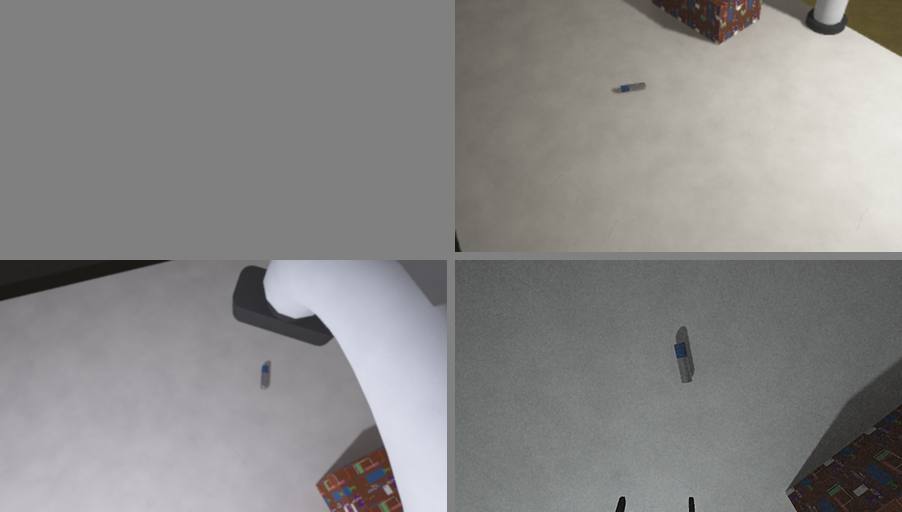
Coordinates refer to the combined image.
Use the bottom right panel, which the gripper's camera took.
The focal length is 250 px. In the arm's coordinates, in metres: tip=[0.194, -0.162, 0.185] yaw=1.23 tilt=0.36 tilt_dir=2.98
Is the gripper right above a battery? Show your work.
Battery: pixel (683, 363)
Going straight down, the gripper lands at: (683, 396)
Gap right in the image ≈ -0.001 m
Gap up in the image ≈ 0.044 m
Image right, in the arm's axes = (cos(yaw), sin(yaw)) = (cos(1.23), sin(1.23)) = (0.334, 0.942)
Image up, in the arm's axes = (-sin(yaw), cos(yaw)) = (-0.942, 0.334)
Move = gap right × image right + gap up × image up = -0.001 × (0.334, 0.942) + 0.044 × (-0.942, 0.334) = (-0.042, 0.014) m
New position = tip + move = (0.194, -0.162) + (-0.042, 0.014) = (0.152, -0.148) m
Distance to move = √((-0.042)² + 0.014²) = 0.044 m
Lined up (within 0.02 m)? 0.044 ≥ 0.02, so no
